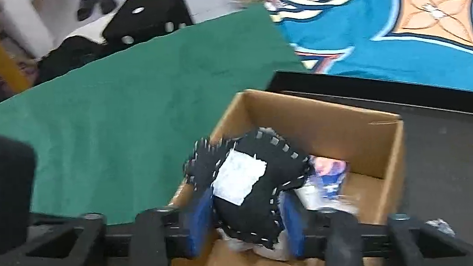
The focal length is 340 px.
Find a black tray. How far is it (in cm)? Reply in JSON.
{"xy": [463, 141], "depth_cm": 32.4}
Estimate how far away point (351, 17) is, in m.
0.514
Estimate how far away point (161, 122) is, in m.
0.477
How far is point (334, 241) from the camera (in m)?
0.078
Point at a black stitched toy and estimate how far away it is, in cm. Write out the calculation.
Location: (246, 173)
Edges: (219, 228), (265, 128)
Size in pixels = √((265 − 219)² + (228 − 128)²) = 110 px
Real size ≈ 4.5 cm
Distance from the camera = focal length × real size / size in pixels = 340 × 4.5 / 110 = 13.9 cm
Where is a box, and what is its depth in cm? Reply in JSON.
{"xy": [327, 123], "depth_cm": 29.8}
